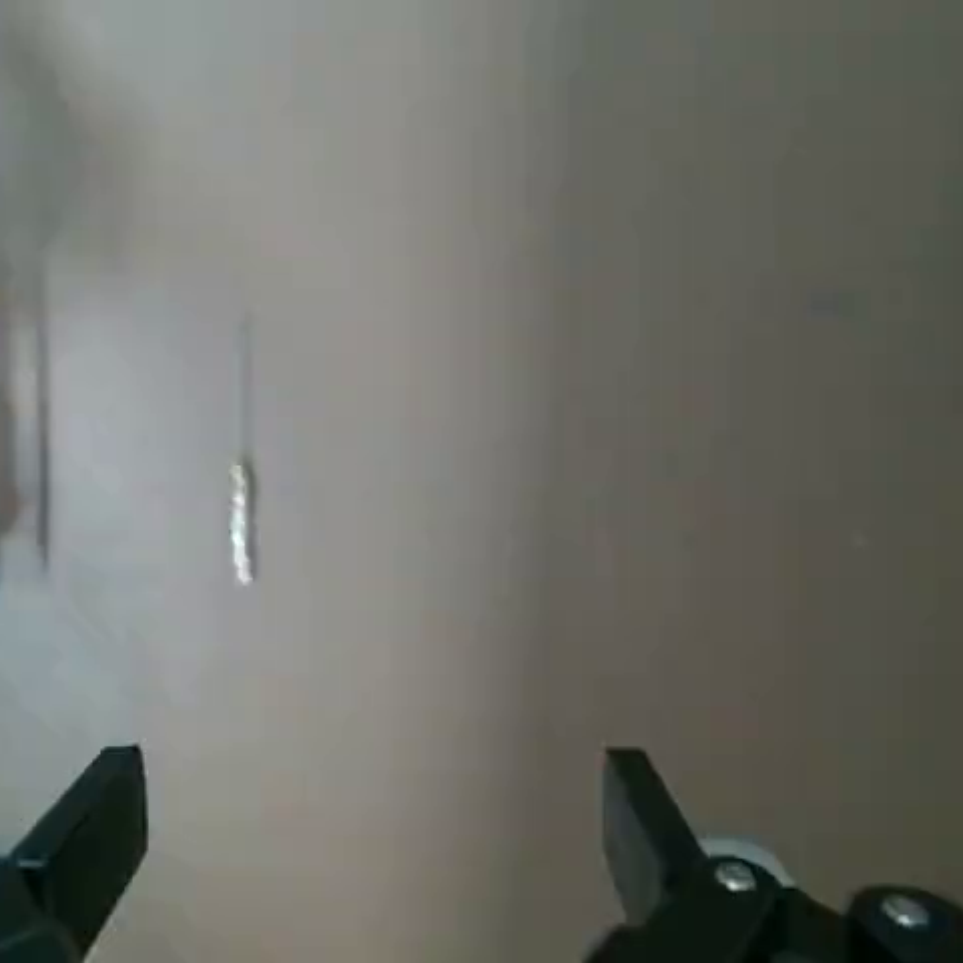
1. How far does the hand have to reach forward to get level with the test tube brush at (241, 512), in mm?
423 mm
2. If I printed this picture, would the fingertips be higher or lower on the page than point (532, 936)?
higher
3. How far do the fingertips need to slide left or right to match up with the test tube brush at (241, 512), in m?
left by 0.129 m
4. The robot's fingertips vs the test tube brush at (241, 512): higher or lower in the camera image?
lower
